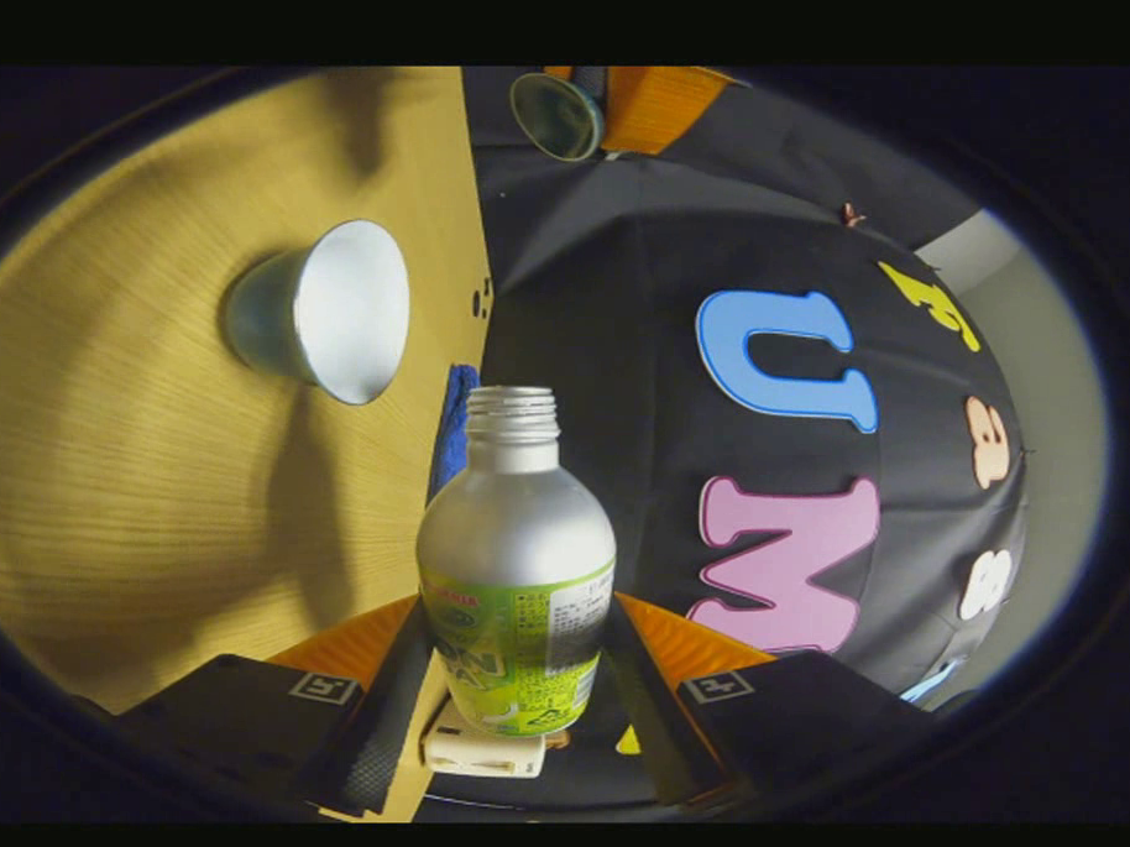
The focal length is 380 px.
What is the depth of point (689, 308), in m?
0.51
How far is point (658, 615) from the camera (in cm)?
12.0
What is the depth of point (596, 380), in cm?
53.9
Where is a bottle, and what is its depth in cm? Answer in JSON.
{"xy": [518, 533], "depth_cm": 10.1}
